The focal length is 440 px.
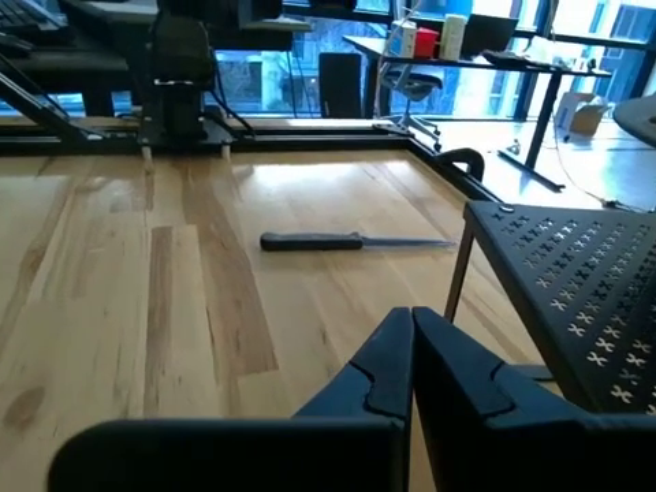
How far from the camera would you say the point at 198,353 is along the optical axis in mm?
334

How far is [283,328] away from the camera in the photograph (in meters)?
0.362

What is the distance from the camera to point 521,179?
323.3cm

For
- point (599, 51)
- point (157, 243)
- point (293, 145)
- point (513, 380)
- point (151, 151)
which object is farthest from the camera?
point (599, 51)

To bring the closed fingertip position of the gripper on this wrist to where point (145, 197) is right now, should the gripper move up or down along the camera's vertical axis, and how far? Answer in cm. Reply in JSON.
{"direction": "up", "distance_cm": 7.6}

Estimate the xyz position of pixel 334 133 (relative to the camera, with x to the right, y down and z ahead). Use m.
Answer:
(0.013, -0.199, 0.787)

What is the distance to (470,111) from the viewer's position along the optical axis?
3936 mm

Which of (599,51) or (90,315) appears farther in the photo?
(599,51)

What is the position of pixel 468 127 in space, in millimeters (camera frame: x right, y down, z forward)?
(1251, -1055, 3843)

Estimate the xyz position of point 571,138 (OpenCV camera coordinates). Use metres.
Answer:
(2.386, -1.053, 4.099)

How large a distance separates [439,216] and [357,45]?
2.470 metres

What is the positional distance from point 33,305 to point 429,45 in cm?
238.3

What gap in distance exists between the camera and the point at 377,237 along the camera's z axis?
0.501 metres

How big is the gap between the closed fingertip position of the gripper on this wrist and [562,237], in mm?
169

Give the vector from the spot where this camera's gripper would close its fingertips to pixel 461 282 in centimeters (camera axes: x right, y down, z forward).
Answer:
(6.6, 0.5, 17.7)

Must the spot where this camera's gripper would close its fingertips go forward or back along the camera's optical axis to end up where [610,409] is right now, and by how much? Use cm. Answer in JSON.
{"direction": "forward", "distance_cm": 2.6}

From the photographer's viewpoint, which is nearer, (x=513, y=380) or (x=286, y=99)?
(x=513, y=380)

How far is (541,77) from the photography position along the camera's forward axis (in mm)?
3901

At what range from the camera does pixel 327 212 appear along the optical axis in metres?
0.548

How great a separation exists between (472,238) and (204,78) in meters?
0.505

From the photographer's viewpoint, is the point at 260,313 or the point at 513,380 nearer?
the point at 513,380

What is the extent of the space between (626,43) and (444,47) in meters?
3.243

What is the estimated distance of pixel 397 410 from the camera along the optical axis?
5.8 centimetres

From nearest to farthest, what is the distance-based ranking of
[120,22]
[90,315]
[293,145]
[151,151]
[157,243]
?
[90,315], [157,243], [151,151], [293,145], [120,22]

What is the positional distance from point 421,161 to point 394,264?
335 millimetres

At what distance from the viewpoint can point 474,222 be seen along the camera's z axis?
0.250m

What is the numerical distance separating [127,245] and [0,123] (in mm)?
385
